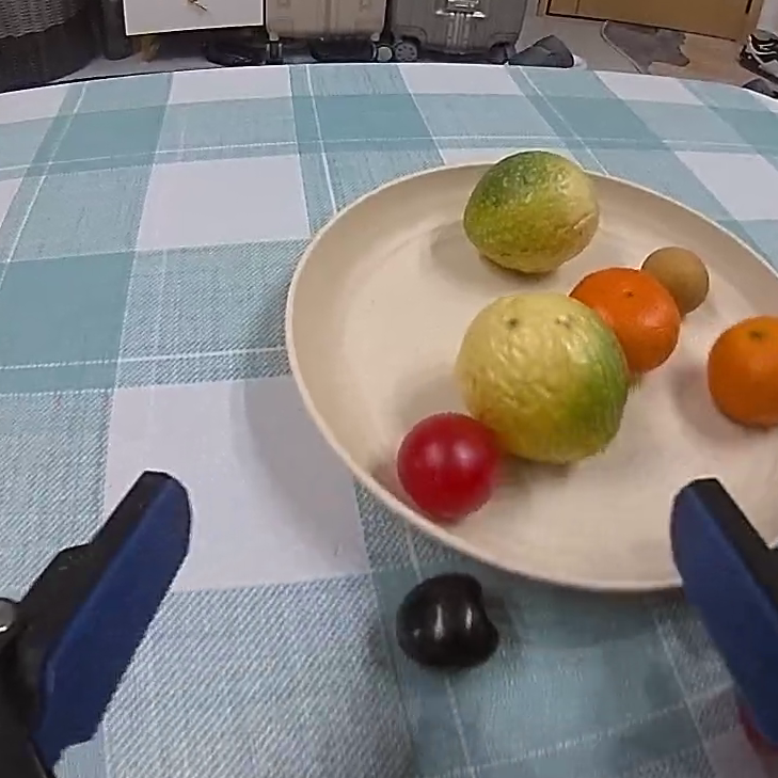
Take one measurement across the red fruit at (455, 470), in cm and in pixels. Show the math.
Physical size ≈ 2.9 cm
Edges: (400, 443), (492, 489)
Apparent size = √((492 − 400)² + (489 − 443)²) = 103 px
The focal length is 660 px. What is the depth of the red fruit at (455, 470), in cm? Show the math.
Depth = focal length × physical size ÷ apparent size = 660 × 2.9 ÷ 103 = 18.6 cm
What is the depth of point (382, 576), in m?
0.180
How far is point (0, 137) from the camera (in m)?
0.331
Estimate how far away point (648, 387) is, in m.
0.243
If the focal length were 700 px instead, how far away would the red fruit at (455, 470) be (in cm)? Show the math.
Depth = focal length × physical size ÷ apparent size = 700 × 2.9 ÷ 103 = 19.7 cm
